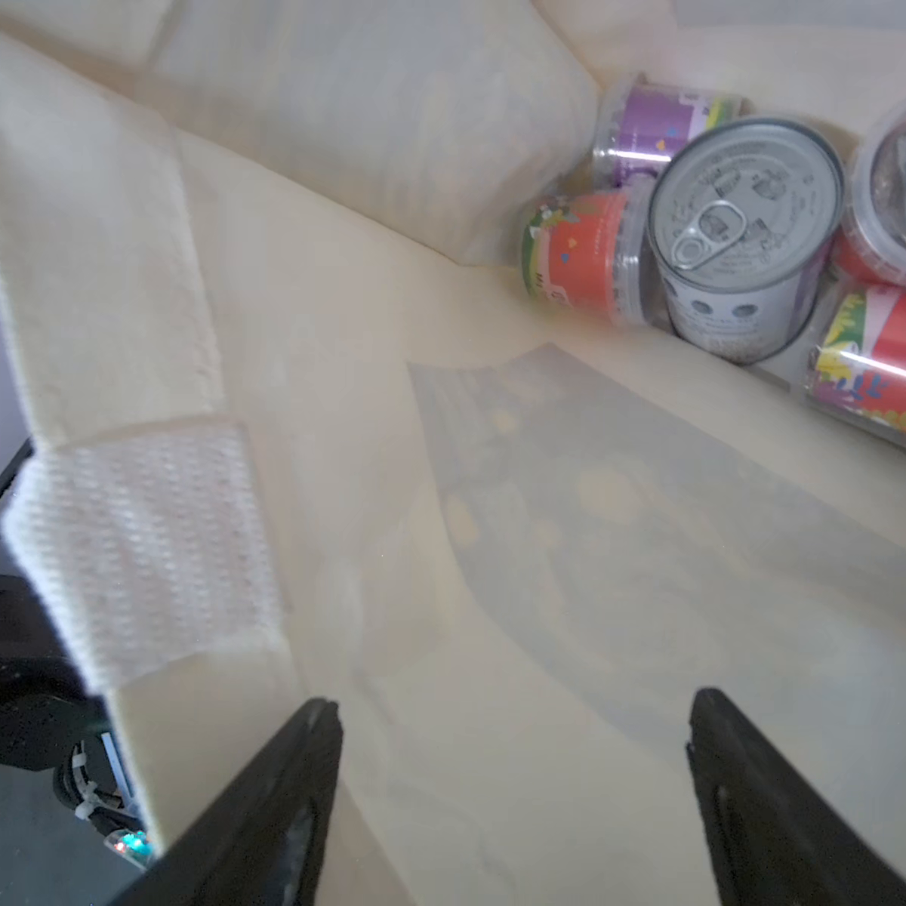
Does the grey-lidded seed jar seen at (x=746, y=212) stay within the width that fits between gripper fingers opened to 0.04m? (Y/N)
N

Using the wrist camera's axes, express the position of the purple-labelled jar seen at (x=650, y=118) relative to the grey-lidded seed jar seen at (x=746, y=212) as left/right, up/down and forward/back distances. No need to be exact.
left: 0.03m; up: 0.06m; forward: 0.04m

